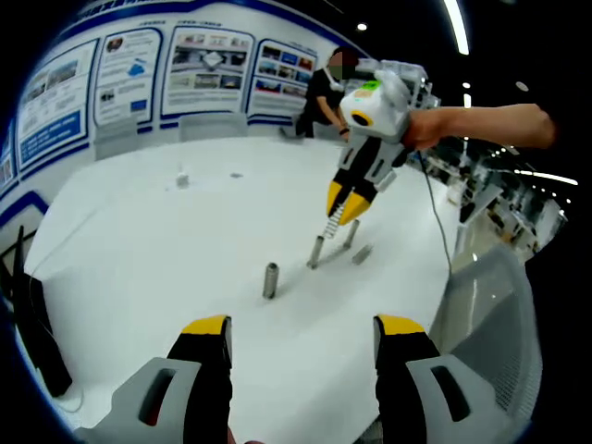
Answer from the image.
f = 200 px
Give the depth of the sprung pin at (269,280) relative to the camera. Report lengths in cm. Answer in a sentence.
The distance between the lens and the sprung pin at (269,280) is 22.2 cm.
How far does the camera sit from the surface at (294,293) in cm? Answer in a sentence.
The distance from the camera to the surface at (294,293) is 26.0 cm.
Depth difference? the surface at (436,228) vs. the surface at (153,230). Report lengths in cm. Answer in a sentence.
The extra depth of the surface at (436,228) over the surface at (153,230) is 24.2 cm.
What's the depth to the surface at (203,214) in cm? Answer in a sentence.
The surface at (203,214) is at a depth of 36.6 cm.
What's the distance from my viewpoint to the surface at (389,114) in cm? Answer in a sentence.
The surface at (389,114) appears at a camera distance of 17.1 cm.
